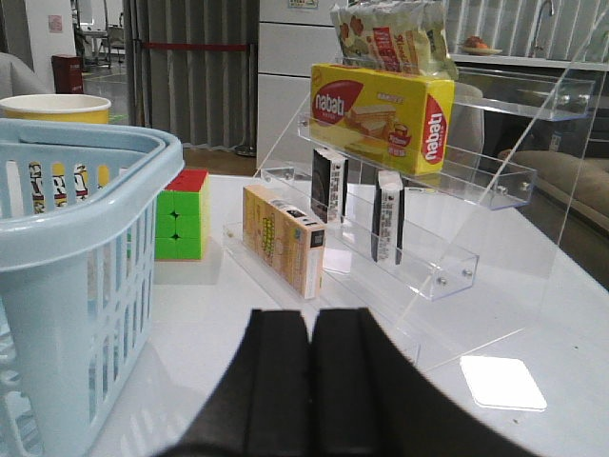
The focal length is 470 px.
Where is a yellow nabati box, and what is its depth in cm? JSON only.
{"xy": [387, 118], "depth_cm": 47.9}
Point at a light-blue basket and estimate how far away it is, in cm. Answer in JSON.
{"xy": [77, 261], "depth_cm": 23.6}
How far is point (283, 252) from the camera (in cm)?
51.9
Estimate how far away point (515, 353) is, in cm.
44.7
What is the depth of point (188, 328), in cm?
45.3
